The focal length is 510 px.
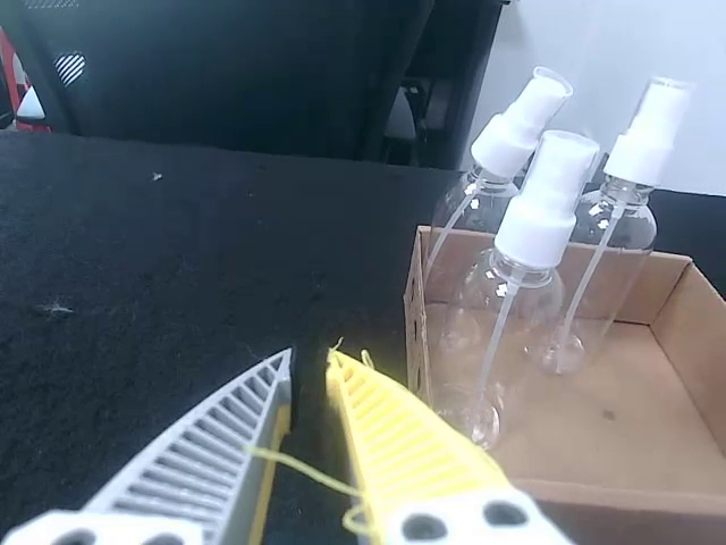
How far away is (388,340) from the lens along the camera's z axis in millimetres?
281

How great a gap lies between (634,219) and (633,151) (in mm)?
36

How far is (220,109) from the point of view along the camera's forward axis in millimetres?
579

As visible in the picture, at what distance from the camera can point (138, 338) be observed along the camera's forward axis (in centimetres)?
26.4

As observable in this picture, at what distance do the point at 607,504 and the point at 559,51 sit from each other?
1.611m

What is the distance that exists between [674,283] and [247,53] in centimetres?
44.9

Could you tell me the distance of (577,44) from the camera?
1.434 meters

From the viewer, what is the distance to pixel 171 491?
0.270 feet

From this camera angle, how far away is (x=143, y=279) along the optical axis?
0.297 metres

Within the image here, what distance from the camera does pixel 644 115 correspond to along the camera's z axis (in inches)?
8.15

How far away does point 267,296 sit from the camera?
0.973 feet

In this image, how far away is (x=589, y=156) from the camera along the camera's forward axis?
0.522 ft

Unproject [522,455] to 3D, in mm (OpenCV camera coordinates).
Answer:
(77, 85, 233)

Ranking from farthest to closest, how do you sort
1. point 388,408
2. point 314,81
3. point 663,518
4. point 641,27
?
point 641,27 > point 314,81 > point 663,518 > point 388,408

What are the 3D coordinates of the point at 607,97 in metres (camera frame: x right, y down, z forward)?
(0.643, -0.425, 1.300)

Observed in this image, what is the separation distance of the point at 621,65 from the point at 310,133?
100.2 cm

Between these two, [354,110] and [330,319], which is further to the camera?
[354,110]

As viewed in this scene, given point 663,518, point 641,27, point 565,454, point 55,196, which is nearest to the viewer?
point 663,518

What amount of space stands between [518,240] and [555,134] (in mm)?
35

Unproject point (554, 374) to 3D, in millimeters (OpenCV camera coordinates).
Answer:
(107, 56, 272)

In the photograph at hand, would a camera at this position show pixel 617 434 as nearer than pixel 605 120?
Yes

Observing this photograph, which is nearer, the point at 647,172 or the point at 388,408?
the point at 388,408
